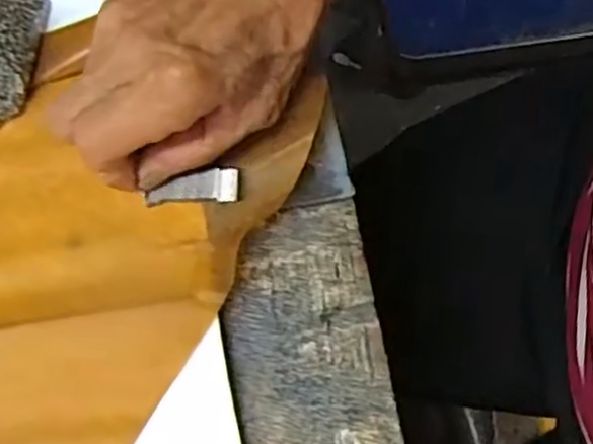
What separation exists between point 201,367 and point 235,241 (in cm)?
4.9

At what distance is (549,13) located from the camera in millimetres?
925

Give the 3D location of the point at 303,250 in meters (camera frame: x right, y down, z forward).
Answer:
(0.003, 0.012, 0.295)

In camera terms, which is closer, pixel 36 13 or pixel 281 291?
pixel 281 291

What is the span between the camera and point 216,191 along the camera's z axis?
0.294 m

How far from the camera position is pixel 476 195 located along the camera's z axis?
0.454 metres

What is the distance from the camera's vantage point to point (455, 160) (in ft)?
1.485

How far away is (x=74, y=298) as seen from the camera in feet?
0.945

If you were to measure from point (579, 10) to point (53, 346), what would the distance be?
2.825ft

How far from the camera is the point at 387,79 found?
1.039 m

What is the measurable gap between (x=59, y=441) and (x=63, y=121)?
0.375 ft

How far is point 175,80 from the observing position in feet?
0.785

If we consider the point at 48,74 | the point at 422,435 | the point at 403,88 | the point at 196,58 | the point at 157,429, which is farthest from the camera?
the point at 403,88

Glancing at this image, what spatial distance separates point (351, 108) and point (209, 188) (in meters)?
0.776

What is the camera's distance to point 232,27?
247 mm

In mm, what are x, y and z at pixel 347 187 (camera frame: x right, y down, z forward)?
(21, -14, 296)

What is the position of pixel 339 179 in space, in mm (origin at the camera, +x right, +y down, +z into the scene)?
(18, -17, 297)

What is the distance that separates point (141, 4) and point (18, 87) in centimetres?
8.6

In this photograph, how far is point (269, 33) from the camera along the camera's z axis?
25.4cm

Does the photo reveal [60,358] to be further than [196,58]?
Yes

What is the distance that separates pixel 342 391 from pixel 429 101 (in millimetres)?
830

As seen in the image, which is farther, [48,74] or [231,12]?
[48,74]

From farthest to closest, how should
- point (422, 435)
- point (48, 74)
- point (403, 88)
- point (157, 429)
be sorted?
point (403, 88), point (422, 435), point (48, 74), point (157, 429)
